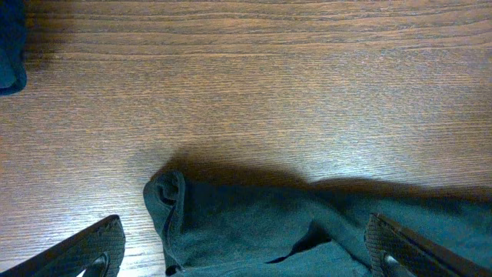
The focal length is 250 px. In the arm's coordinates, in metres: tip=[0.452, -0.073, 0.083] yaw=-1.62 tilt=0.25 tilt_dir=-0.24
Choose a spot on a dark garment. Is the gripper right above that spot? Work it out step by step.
Dark garment: pixel (238, 231)
Where the gripper would land: (239, 160)
Error right in the picture ≈ -0.002 m
Error up in the picture ≈ -0.047 m
Picture right, in the arm's axes = (cos(yaw), sin(yaw)) = (cos(-1.62), sin(-1.62)) = (-0.049, -0.999)
Picture up, in the arm's axes = (-sin(yaw), cos(yaw)) = (0.999, -0.049)
Move = error right × picture right + error up × picture up = -0.002 × (-0.049, -0.999) + (-0.047) × (0.999, -0.049) = (-0.047, 0.004) m
Goal = tip + move = (0.452, -0.073) + (-0.047, 0.004) = (0.405, -0.069) m
Length of the move = √((-0.047)² + 0.004²) = 0.047 m
Lined up (within 0.02 m)? 0.047 ≥ 0.02, so no
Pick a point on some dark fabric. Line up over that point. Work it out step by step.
Dark fabric: pixel (12, 21)
Where the gripper would land: (239, 160)
Error right in the picture ≈ -0.129 m
Error up in the picture ≈ 0.088 m
Picture right, in the arm's axes = (cos(yaw), sin(yaw)) = (cos(-1.62), sin(-1.62)) = (-0.049, -0.999)
Picture up, in the arm's axes = (-sin(yaw), cos(yaw)) = (0.999, -0.049)
Move = error right × picture right + error up × picture up = -0.129 × (-0.049, -0.999) + 0.088 × (0.999, -0.049) = (0.094, 0.125) m
Goal = tip + move = (0.452, -0.073) + (0.094, 0.125) = (0.546, 0.052) m
Length of the move = √(0.094² + 0.125²) = 0.156 m
Lined up before the move (within 0.02 m)? 0.156 ≥ 0.02, so no
